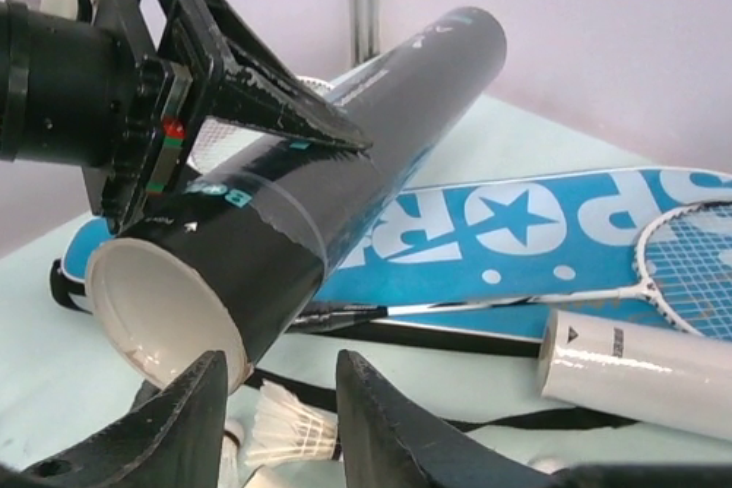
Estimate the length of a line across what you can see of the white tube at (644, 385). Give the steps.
Actual size ≈ 6.1 cm
Opposite edges: (637, 418), (657, 328)
Apparent size = sqrt((657 - 637)^2 + (418 - 328)^2) = 92 px
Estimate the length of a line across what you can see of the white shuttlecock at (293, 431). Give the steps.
Actual size ≈ 4.5 cm
Opposite edges: (293, 395), (293, 460)
Apparent size = 460 - 395 = 65 px
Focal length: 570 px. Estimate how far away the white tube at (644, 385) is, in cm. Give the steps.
Depth = focal length * actual size / apparent size = 570 * 6.1 / 92 = 37.8 cm
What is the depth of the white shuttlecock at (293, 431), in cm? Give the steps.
Depth = focal length * actual size / apparent size = 570 * 4.5 / 65 = 39.5 cm
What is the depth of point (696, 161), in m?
0.575
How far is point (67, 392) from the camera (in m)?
0.485
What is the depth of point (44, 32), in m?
0.202
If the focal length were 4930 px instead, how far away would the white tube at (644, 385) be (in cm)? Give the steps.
Depth = focal length * actual size / apparent size = 4930 * 6.1 / 92 = 326.9 cm
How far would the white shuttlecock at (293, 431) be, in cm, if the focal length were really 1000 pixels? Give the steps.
Depth = focal length * actual size / apparent size = 1000 * 4.5 / 65 = 69.2 cm
